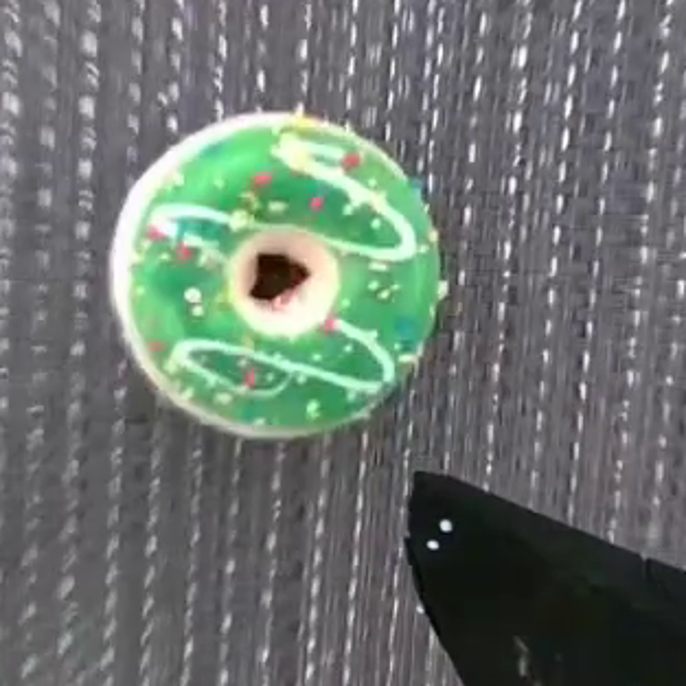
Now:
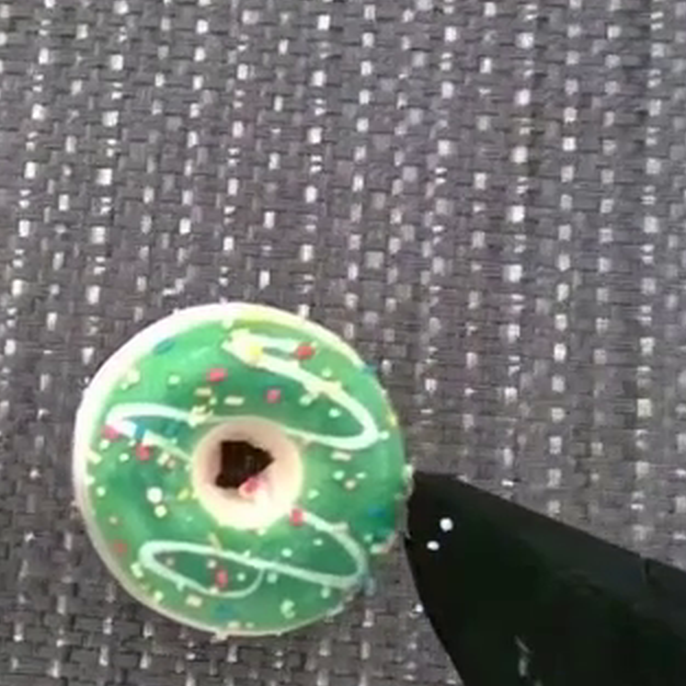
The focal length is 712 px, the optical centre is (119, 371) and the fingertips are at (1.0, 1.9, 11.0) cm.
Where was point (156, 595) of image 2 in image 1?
[187, 391]
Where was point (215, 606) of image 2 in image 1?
[244, 403]
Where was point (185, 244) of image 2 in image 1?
[180, 48]
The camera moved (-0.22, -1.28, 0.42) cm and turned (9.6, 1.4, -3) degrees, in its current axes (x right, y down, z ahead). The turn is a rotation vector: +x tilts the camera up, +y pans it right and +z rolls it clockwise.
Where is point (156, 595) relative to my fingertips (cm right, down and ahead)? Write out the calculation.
Same point in image 1: (187, 391)
Lens distortion: small
Corrected for the turn = (187, 391) rotated by (-9.6, -1.4, 3) degrees = (166, 515)
Shift in y = 515 - 595 = -80 px
Pixels from centre = 515 - 371 = 144 px
Depth = (focal length * move down - pixels from centre * move ahead) / shift = (712 * (-1.28) - 144 * 0.42) / (-80) = (-911.36 - 60.48) / (-80) = -971.84 / (-80) = 12.1 cm
Right of the camera = (x - centre x) * depth / focal length = (156 - 119) * 12.1 / 712 = 0.6 cm
Down from the camera = (y - centre y) * depth / focal length = (595 - 371) * 12.1 / 712 = 3.8 cm
From the fingertips = (right, down, depth) - fingertips = (0.6, 3.8, 12.1) - (1.0, 1.9, 11.0) = (-0.4, 1.9, 1.1) cm
Between the fingers? no
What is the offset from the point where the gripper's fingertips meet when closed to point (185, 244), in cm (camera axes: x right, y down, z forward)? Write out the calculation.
Same point in image 1: (180, 48)
Lens distortion: small
Corrected for the turn = (180, 48) rotated by (-9.6, -1.4, 3) degrees = (172, 186)
Shift in y = 186 - 244 = -58 px
Pixels from centre = 186 - 371 = -185 px
Depth = (focal length * move down - pixels from centre * move ahead) / shift = (712 * (-1.28) - (-185) * 0.42) / (-58) = (-911.36 - (-77.7)) / (-58) = -833.66 / (-58) = 14.4 cm
Right of the camera = (x - centre x) * depth / focal length = (185 - 119) * 14.4 / 712 = 1.3 cm
Down from the camera = (y - centre y) * depth / focal length = (244 - 371) * 14.4 / 712 = -2.6 cm
From the fingertips = (right, down, depth) - fingertips = (1.3, -2.6, 14.4) - (1.0, 1.9, 11.0) = (0.3, -4.5, 3.4) cm
Between the fingers? no
